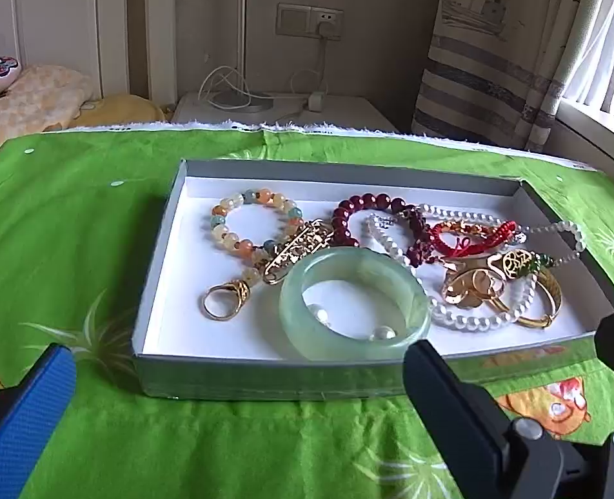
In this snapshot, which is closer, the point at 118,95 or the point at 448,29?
the point at 448,29

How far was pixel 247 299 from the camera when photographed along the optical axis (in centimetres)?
20.7

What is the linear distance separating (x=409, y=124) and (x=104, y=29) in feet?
2.942

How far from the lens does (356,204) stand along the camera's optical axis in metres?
0.286

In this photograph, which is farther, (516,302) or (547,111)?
(547,111)

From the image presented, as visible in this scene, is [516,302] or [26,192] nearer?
[516,302]

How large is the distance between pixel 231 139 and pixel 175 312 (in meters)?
0.225

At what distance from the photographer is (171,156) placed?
1.082 ft

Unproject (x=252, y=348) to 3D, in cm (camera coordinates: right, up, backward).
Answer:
(-2.5, -4.7, -18.3)

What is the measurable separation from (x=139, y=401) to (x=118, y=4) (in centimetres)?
97.6

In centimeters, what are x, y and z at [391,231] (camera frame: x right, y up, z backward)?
(6.0, 1.2, -27.6)

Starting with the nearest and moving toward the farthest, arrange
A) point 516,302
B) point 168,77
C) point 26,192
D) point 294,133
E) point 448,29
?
point 516,302 < point 26,192 < point 294,133 < point 448,29 < point 168,77

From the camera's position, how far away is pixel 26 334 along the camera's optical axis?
16.2cm

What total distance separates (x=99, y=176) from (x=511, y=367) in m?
0.321

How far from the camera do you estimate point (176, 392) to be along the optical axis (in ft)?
0.496

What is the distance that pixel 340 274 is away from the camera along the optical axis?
22.4 centimetres

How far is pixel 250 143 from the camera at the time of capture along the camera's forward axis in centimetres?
36.1

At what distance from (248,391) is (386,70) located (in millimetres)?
1069

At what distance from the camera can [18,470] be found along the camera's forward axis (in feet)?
0.199

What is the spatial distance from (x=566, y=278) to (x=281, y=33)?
36.14 inches

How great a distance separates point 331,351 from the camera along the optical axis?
17.1 cm

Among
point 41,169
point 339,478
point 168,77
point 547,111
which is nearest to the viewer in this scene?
point 339,478

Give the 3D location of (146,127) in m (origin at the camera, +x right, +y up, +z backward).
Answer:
(-0.163, 0.127, -0.374)
